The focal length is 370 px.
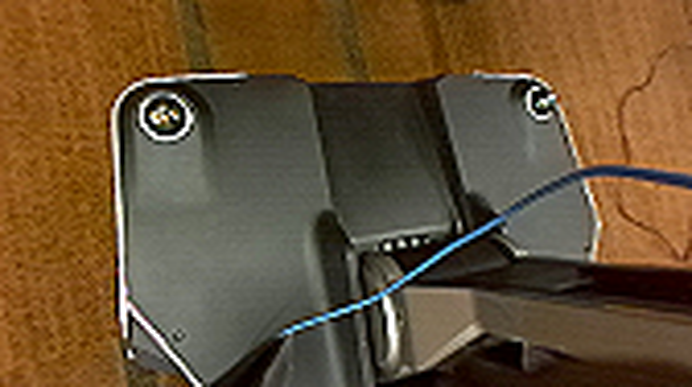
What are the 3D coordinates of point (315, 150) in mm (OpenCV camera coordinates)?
(-37, -52, 448)

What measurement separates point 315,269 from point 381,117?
9.72 inches

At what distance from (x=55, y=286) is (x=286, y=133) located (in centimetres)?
46.7

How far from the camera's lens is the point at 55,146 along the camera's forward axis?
0.609m

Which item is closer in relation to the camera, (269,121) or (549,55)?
(269,121)

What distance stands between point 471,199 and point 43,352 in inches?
26.83

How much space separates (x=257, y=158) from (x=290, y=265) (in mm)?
127

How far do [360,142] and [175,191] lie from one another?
9.45 inches

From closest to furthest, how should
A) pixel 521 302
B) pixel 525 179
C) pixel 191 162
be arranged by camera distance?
1. pixel 521 302
2. pixel 191 162
3. pixel 525 179

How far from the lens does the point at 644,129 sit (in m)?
1.089

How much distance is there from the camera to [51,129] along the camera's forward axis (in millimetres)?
610

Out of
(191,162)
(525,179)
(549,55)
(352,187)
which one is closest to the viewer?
(191,162)

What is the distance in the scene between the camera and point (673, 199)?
1.096 m

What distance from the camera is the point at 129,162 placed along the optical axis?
1.266 feet

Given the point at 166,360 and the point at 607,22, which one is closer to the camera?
the point at 166,360

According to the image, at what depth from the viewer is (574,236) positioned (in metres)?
0.548

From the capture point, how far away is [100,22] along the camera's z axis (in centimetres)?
64.4

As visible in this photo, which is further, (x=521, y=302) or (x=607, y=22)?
(x=607, y=22)

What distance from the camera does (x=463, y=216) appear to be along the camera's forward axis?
1.645 feet

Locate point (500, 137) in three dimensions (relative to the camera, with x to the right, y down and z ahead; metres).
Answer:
(0.226, -0.082, 0.545)

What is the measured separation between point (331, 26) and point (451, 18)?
31.7 centimetres

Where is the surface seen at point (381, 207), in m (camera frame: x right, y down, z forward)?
(0.046, 0.018, 0.483)

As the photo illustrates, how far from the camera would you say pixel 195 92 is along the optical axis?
0.423 meters
